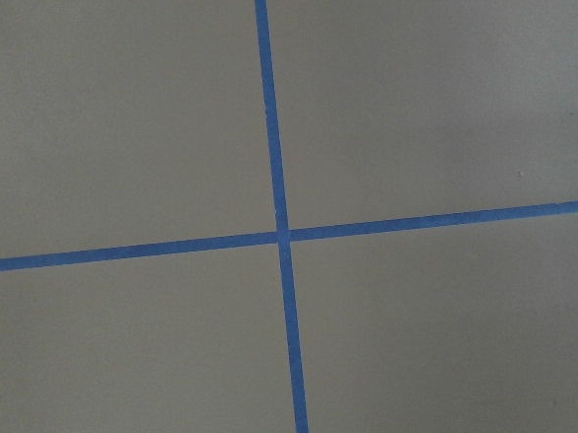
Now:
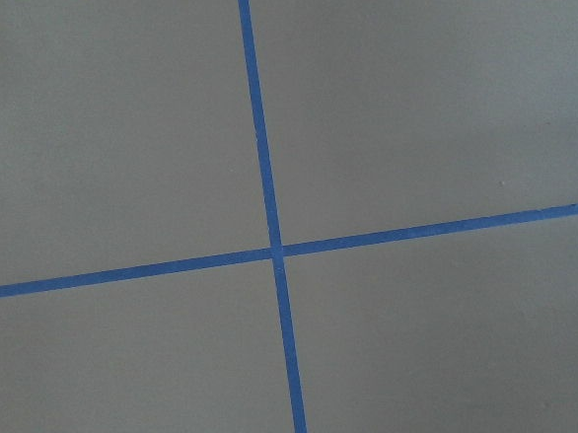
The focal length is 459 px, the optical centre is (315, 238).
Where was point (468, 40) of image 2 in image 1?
[493, 21]
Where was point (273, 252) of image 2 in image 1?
[279, 237]
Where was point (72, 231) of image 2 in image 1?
[65, 205]
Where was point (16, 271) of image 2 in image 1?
[3, 245]
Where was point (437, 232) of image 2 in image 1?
[451, 222]
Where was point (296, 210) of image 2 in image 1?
[305, 193]
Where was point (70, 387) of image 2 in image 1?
[59, 369]
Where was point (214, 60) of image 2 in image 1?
[223, 28]
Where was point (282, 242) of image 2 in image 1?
[289, 226]
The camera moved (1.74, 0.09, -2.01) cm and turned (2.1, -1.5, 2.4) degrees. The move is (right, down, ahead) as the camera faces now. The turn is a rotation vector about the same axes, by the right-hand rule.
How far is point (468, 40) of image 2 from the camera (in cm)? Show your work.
In image 1: (493, 21)
Lens distortion: small
Without the rotation = (493, 21) rotated by (-2.1, 1.5, -2.4) degrees = (495, 32)
Shift in x = 495 − 468 = 27 px
Pixels from centre = 495 − 315 = 180 px
Depth = (focal length × move right − pixels from centre × move ahead) ÷ shift = (459 × 1.74 − 180 × (-2.01)) ÷ 27 = (798.66 − (-361.8)) ÷ 27 = 1160.46 ÷ 27 = 43.0 cm
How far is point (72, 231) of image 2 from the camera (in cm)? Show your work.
In image 1: (65, 205)
Lens distortion: small
Without the rotation = (65, 205) rotated by (-2.1, 1.5, -2.4) degrees = (80, 232)
Shift in x = 80 − 72 = 8 px, too small to triangulate
Depth by eye ≈ 40.8 cm
